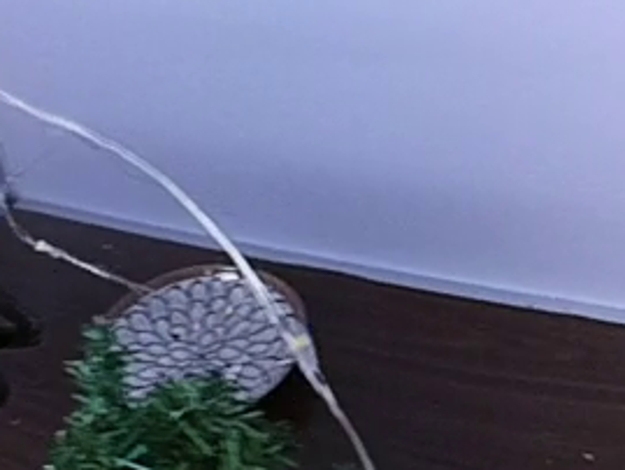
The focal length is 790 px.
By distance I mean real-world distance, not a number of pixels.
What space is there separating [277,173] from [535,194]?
0.272 m

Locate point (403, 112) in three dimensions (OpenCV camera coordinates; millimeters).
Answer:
(82, -112, 713)

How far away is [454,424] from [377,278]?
0.709 ft

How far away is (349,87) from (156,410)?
464 mm

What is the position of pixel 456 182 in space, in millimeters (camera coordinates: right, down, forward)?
(135, -49, 731)

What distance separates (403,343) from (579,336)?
0.535 feet

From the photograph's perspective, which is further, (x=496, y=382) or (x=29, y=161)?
(x=29, y=161)

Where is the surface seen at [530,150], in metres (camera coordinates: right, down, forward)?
(0.192, -0.075, 0.674)

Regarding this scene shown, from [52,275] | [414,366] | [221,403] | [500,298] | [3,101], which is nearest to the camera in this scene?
[221,403]

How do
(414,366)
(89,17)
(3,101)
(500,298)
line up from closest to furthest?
(414,366) → (500,298) → (89,17) → (3,101)

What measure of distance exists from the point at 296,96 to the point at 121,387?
0.478m

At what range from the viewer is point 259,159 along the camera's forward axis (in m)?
0.824

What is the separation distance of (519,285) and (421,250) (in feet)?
0.345

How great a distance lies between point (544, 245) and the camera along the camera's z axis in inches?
28.52

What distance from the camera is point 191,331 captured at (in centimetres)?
75.8

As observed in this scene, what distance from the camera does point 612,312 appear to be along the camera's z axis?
0.711m

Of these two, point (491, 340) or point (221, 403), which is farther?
point (491, 340)

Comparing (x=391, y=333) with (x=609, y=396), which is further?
(x=391, y=333)

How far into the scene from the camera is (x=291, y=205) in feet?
2.762

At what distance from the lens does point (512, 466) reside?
587 millimetres

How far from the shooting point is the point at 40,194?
1.038 metres

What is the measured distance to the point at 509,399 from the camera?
0.644 m

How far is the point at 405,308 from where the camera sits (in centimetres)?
75.9
